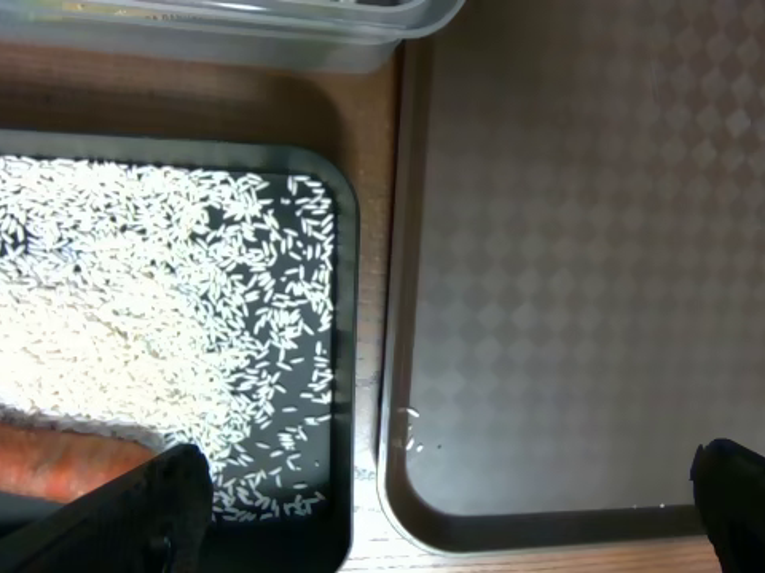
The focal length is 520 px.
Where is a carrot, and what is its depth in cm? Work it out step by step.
Position in the image: (47, 463)
Edge pixels: (34, 496), (45, 430)
Size in the image = √((45 − 34)² + (496 − 430)²) = 67 px
Actual size ≈ 2.6 cm
Depth = focal length × actual size / size in the image = 520 × 2.6 / 67 = 20.2 cm
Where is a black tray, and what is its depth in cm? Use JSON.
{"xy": [294, 546], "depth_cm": 24.6}
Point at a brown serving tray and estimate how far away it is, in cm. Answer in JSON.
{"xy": [673, 156], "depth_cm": 26.4}
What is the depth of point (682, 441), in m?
0.295
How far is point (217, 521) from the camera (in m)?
0.245
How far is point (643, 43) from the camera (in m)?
0.251
